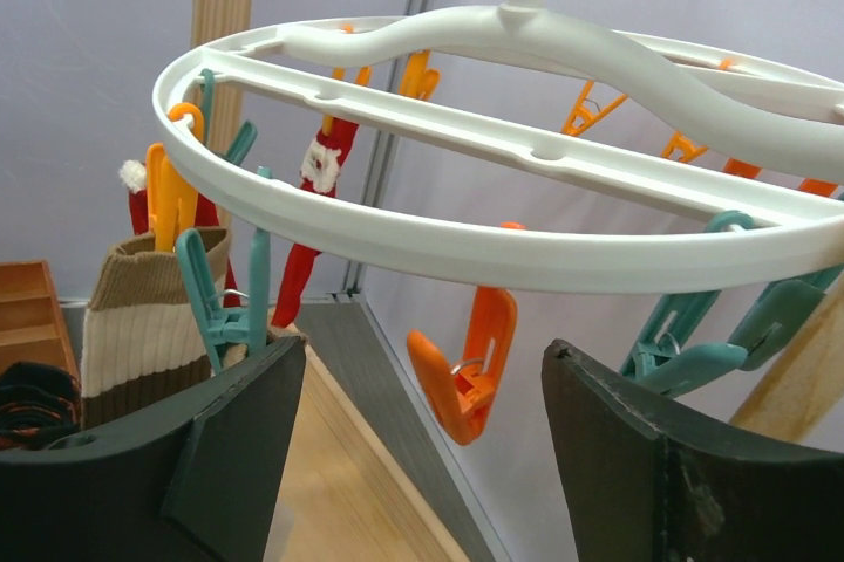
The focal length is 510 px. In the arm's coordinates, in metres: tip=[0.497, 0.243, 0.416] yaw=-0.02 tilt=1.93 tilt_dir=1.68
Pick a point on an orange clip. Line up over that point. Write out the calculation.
Orange clip: pixel (461, 386)
Spot straight below the gripper: (418, 348)
Gap right in the image ≈ 0.016 m
Gap up in the image ≈ -0.002 m
Image right, in the arm's axes = (cos(yaw), sin(yaw)) = (cos(-0.02), sin(-0.02)) = (1.000, -0.020)
Image up, in the arm's axes = (-sin(yaw), cos(yaw)) = (0.020, 1.000)
Move = gap right · image right + gap up · image up = 0.016 · (1.000, -0.020) + (-0.002) · (0.020, 1.000) = (0.016, -0.002) m
New position = tip + move = (0.497, 0.243) + (0.016, -0.002) = (0.513, 0.241) m
Length of the move = √(0.016² + (-0.002)²) = 0.016 m
Lined up before the move (within 0.02 m)? 0.016 < 0.02, so yes
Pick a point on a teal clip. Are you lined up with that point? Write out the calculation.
Teal clip: pixel (229, 324)
Spot straight below the gripper: (418, 348)
Gap right in the image ≈ -0.059 m
Gap up in the image ≈ 0.024 m
Image right, in the arm's axes = (cos(yaw), sin(yaw)) = (cos(-0.02), sin(-0.02)) = (1.000, -0.020)
Image up, in the arm's axes = (-sin(yaw), cos(yaw)) = (0.020, 1.000)
Move = gap right · image right + gap up · image up = -0.059 · (1.000, -0.020) + 0.024 · (0.020, 1.000) = (-0.059, 0.025) m
New position = tip + move = (0.497, 0.243) + (-0.059, 0.025) = (0.438, 0.268) m
Length of the move = √((-0.059)² + 0.025²) = 0.064 m
Lined up (within 0.02 m)? 0.064 ≥ 0.02, so no
